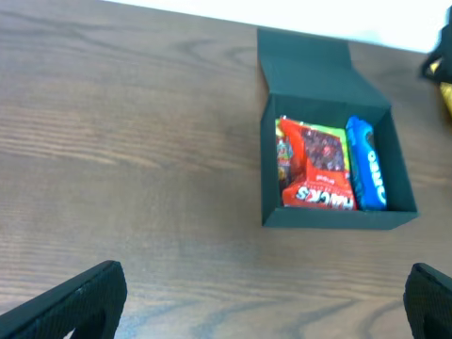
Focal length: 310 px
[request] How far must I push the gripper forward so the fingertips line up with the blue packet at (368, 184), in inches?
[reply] 12.9 in
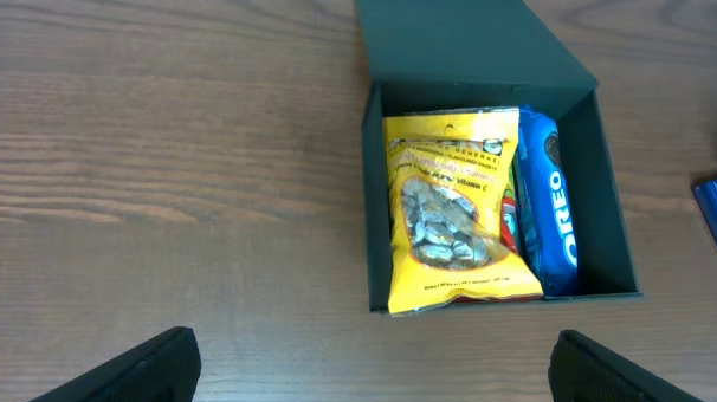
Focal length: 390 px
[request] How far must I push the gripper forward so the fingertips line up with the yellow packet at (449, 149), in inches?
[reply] 8.5 in
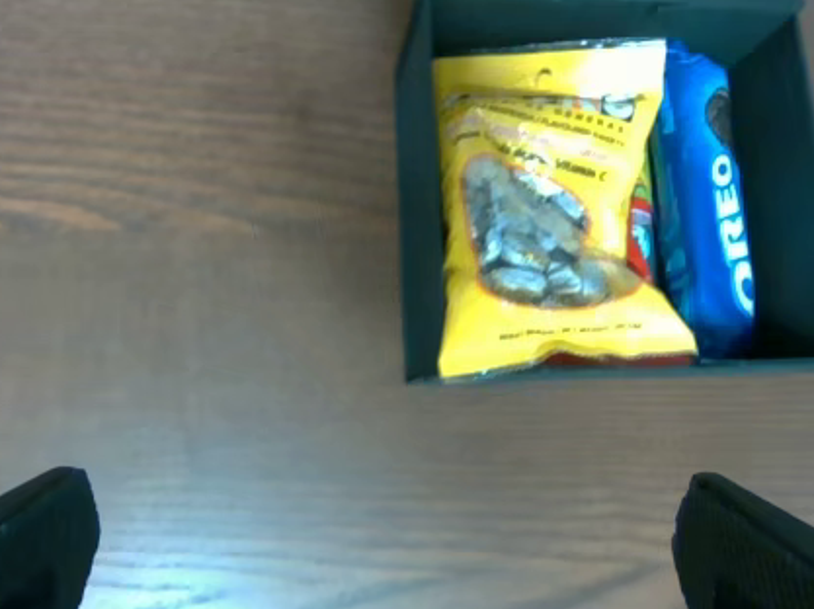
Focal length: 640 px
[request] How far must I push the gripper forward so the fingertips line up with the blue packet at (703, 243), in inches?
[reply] 9.2 in
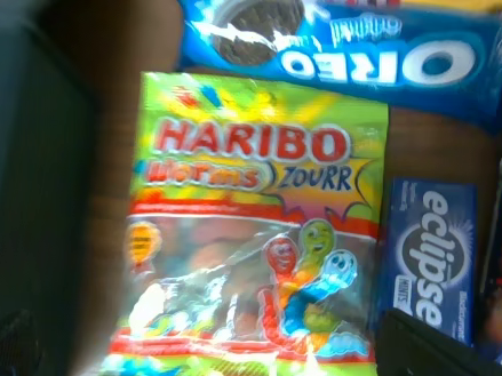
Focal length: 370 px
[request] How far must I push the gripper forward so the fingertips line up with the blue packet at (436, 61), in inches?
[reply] 4.5 in
